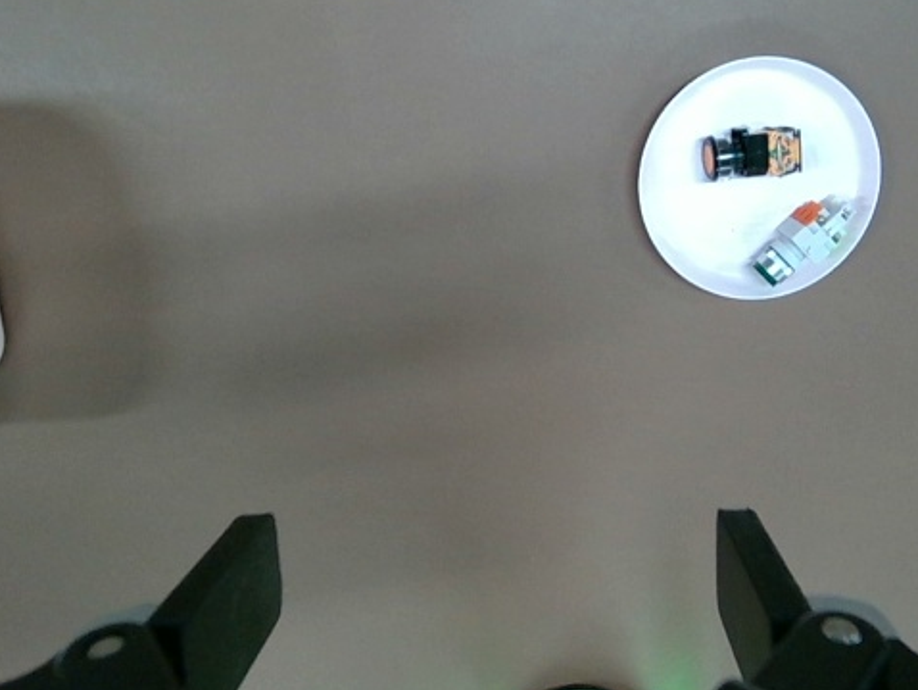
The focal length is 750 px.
Move the end effector until it points at the small white round plate at (705, 223) — how far in each direction, sideways and vertical (inches)?
5.5 inches right; 1.4 inches up
From the tips of the fingers, how far forward along the approach axis is the small white round plate at (705, 223) (inches)?
16.7 inches
